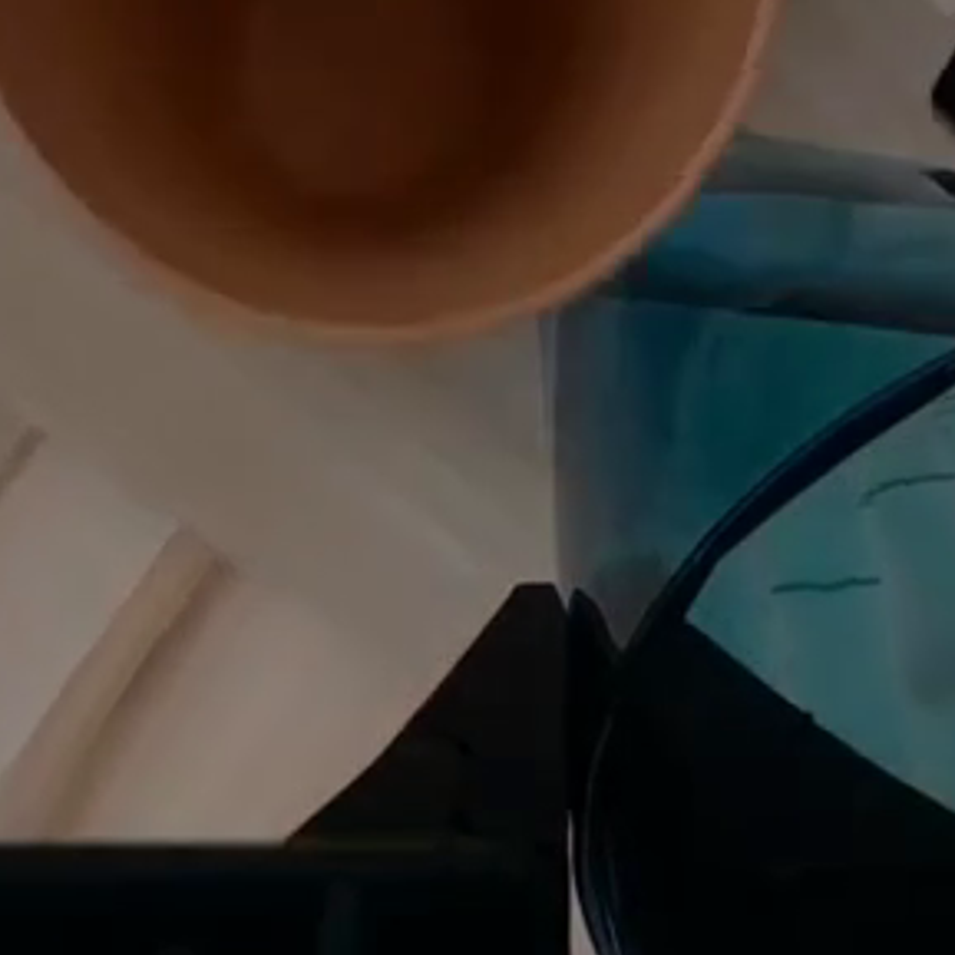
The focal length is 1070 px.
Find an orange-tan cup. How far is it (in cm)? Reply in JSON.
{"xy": [375, 71], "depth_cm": 22.9}
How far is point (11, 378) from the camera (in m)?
0.23
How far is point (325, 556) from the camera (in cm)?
25.3
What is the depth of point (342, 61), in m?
0.23
